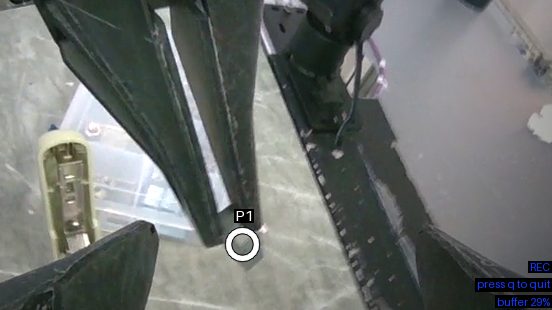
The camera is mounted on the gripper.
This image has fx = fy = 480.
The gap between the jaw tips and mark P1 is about 0.5 inches.
